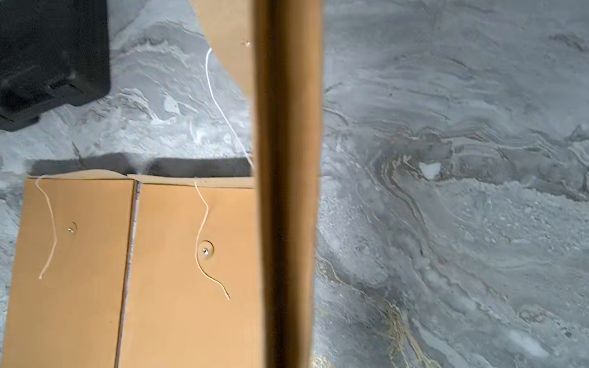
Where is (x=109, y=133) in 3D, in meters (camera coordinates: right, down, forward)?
(-0.291, -0.072, 0.497)

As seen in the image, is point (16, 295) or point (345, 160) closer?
point (345, 160)

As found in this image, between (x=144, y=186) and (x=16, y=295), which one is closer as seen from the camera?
(x=144, y=186)

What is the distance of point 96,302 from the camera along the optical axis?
17.34 inches

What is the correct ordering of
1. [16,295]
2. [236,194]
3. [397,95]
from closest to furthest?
1. [397,95]
2. [236,194]
3. [16,295]

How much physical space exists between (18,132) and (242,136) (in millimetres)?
447

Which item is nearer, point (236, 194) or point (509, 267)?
point (509, 267)

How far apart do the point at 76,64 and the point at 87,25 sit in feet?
0.246

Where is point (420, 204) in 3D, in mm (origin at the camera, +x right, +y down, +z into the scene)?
(135, 22, 352)

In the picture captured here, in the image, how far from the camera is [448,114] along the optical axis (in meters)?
0.364

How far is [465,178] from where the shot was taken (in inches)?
13.61

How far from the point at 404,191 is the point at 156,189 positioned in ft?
1.079

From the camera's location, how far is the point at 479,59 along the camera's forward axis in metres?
0.367

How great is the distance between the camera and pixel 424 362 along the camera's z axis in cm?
31.8

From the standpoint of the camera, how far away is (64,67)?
18.04 inches

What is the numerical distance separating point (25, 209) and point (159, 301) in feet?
1.011

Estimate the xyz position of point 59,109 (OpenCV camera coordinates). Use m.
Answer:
(-0.401, -0.116, 0.538)

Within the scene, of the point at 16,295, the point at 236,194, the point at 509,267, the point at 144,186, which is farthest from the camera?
the point at 16,295

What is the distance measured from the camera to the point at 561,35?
351 mm

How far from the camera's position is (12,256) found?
20.11 inches

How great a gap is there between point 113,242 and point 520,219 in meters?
0.507

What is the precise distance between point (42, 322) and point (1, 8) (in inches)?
18.89

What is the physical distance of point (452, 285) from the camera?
0.327 m
